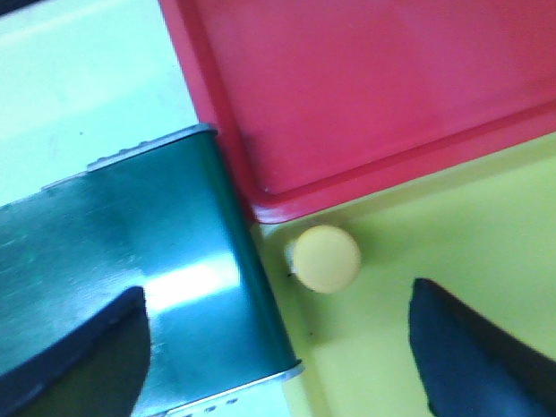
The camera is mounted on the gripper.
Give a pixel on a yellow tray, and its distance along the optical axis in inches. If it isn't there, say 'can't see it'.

<468, 234>, 12.3 inches

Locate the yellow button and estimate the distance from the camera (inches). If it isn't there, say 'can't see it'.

<323, 259>, 9.6 inches

